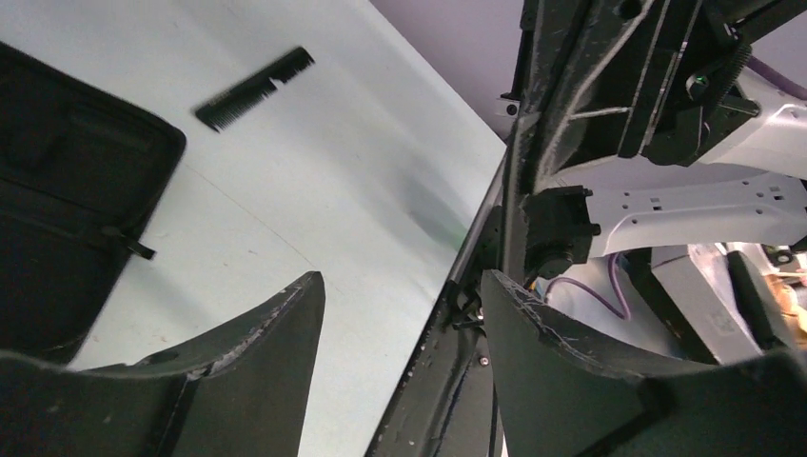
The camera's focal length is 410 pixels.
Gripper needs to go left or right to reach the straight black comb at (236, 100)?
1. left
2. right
1
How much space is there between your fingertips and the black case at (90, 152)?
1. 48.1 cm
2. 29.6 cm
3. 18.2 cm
2
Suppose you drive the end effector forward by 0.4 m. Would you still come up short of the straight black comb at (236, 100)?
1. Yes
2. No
2
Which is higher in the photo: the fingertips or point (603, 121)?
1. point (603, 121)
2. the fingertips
1
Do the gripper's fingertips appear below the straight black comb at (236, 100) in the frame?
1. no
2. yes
2
